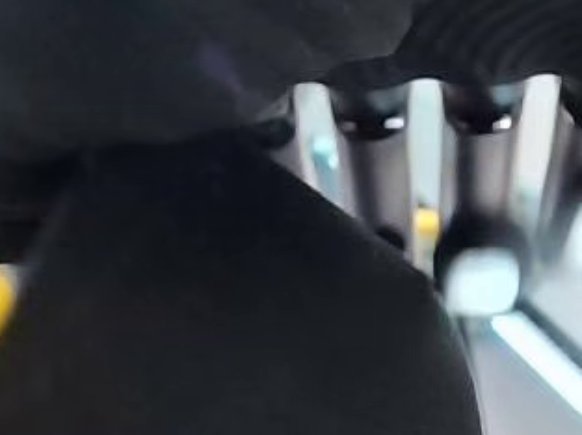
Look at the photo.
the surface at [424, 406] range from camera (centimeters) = 6.8
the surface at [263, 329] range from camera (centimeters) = 6.4
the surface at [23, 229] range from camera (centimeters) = 7.2
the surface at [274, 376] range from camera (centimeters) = 6.2
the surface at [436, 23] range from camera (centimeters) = 8.0
